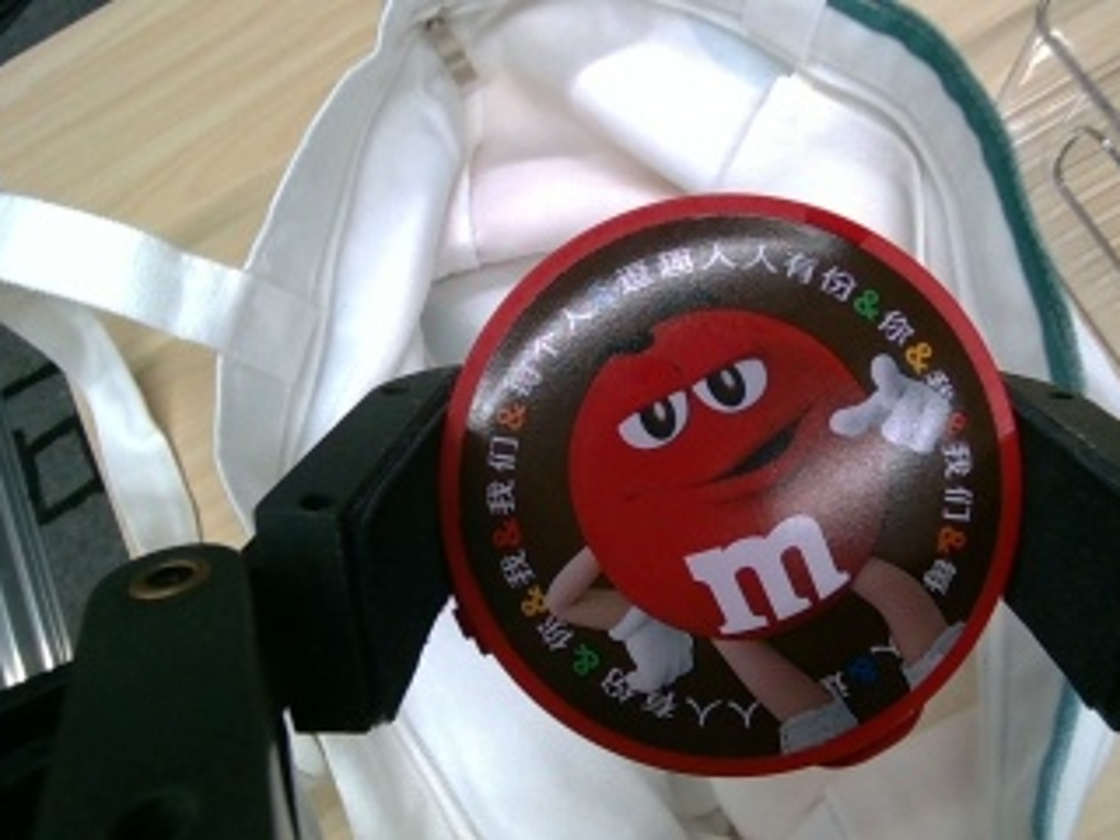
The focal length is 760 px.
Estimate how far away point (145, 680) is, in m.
0.05
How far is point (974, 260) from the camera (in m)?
0.21
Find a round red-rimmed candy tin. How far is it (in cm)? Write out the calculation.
Position in the image: (733, 446)
Opposite edges: (729, 197), (729, 775)
Span in pixels = 775 − 197 = 578 px
Physical span ≈ 5.7 cm
Distance from the camera = focal length × physical span ÷ span in pixels = 760 × 5.7 ÷ 578 = 7.5 cm
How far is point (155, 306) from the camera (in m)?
0.20
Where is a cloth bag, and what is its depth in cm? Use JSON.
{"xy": [537, 113], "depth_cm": 28.7}
